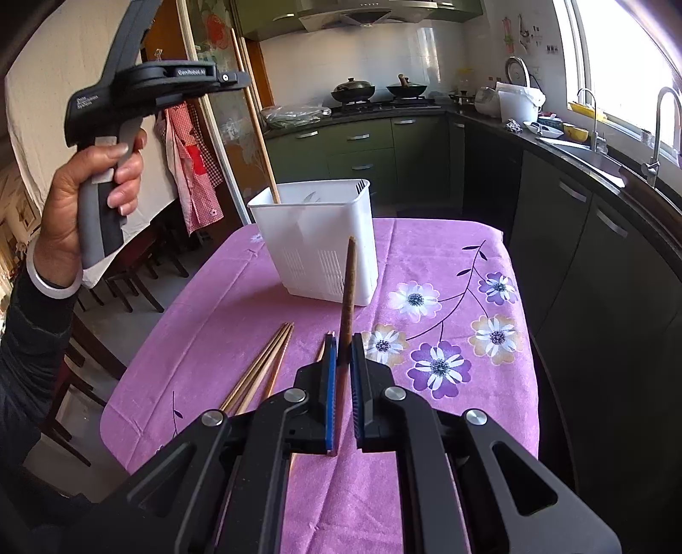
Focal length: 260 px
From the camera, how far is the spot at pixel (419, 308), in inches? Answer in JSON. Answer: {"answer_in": 13.2}
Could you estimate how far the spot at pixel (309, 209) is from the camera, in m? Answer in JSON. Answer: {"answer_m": 0.268}
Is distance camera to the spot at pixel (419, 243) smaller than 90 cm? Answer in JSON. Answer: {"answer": true}
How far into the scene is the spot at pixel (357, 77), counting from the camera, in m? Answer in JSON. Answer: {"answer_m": 1.639}
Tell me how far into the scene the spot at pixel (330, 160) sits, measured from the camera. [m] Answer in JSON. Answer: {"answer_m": 1.675}
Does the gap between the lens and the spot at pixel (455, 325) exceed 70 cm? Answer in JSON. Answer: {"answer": false}
